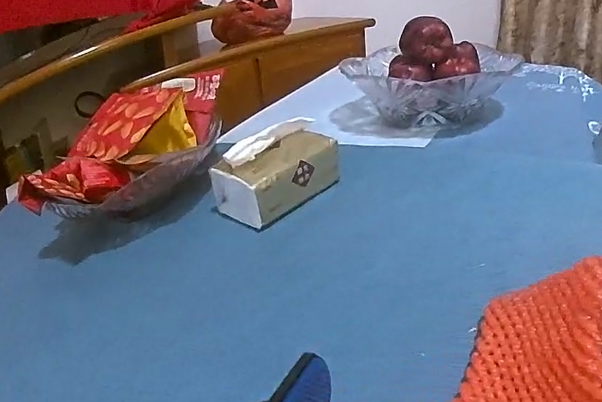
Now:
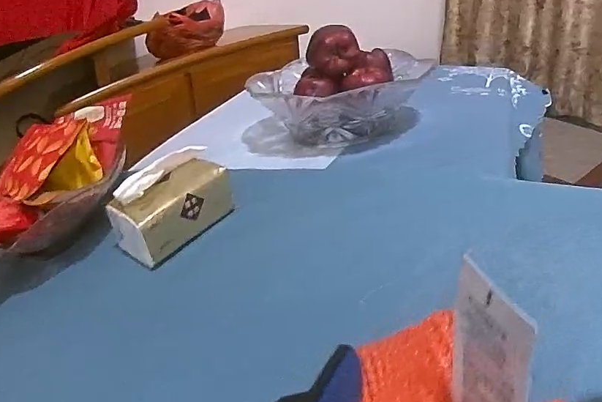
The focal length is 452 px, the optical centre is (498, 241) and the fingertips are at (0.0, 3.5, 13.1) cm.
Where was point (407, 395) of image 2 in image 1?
[563, 326]
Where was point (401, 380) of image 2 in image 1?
[553, 316]
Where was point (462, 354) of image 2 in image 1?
out of view
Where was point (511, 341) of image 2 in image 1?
out of view
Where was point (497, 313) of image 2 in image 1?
out of view
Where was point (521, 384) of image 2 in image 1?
out of view
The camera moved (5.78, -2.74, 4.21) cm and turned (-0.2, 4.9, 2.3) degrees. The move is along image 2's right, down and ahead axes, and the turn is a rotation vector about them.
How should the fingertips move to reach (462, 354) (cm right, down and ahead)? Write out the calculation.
Same point in image 1: out of view, so can't triangulate
Estimated depth ≈ 16.7 cm
Right of the camera = (x − centre x) × depth ÷ focal length = (462 − 498) × 16.7 ÷ 452 = -1.3 cm
Down from the camera = (y − centre y) × depth ÷ focal length = (354 − 241) × 16.7 ÷ 452 = 4.2 cm
Offset = (right, down, depth) − fingertips = (-1.3, 4.2, 16.7) − (0.0, 3.5, 13.1) = (-1.3, 0.7, 3.6) cm
Between the fingers? no
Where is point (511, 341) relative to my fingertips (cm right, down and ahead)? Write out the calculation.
Same point in image 1: out of view, so can't triangulate
Estimated depth ≈ 13.1 cm
Right of the camera = (x − centre x) × depth ÷ focal length = (511 − 498) × 13.1 ÷ 452 = 0.4 cm
Down from the camera = (y − centre y) × depth ÷ focal length = (341 − 241) × 13.1 ÷ 452 = 2.9 cm
Offset = (right, down, depth) − fingertips = (0.4, 2.9, 13.1) − (0.0, 3.5, 13.1) = (0.4, -0.6, 0.0) cm
Between the fingers? yes
